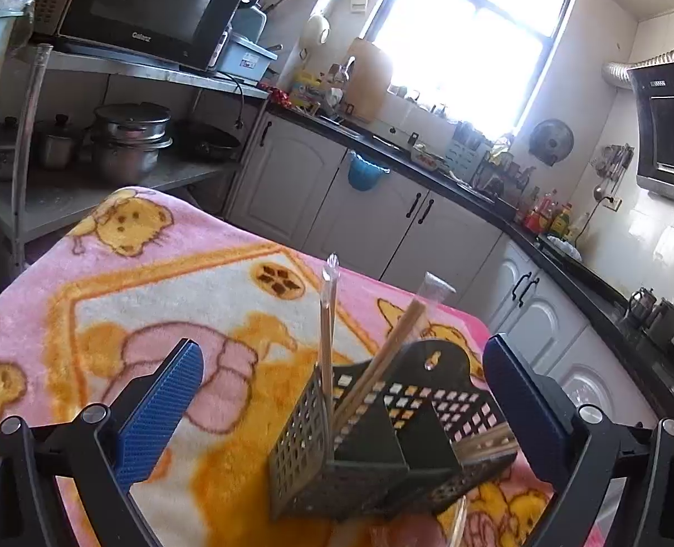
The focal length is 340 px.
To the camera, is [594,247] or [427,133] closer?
[594,247]

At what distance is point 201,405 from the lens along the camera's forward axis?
284 mm

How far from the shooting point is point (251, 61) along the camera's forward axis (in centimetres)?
115.3

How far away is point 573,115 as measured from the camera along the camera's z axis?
163.9cm

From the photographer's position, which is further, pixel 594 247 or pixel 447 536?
pixel 594 247

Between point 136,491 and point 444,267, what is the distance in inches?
62.07

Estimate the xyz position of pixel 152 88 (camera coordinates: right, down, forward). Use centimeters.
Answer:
(-74.9, -73.4, 109.3)

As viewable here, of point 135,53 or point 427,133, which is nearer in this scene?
point 135,53

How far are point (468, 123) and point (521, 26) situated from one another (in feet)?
2.857

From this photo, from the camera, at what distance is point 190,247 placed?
19.27 inches

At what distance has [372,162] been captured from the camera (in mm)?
1444

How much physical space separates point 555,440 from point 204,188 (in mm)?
1700

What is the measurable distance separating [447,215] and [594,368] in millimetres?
997

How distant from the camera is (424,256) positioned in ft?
5.232

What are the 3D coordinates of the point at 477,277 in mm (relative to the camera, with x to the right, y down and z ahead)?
(682, 28, 1582)

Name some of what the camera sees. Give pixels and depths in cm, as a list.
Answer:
- pink blanket (144, 296): 35.9 cm
- dark grey perforated caddy (378, 447): 22.8 cm

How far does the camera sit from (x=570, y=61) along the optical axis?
4.984ft

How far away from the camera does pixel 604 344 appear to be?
0.648 meters
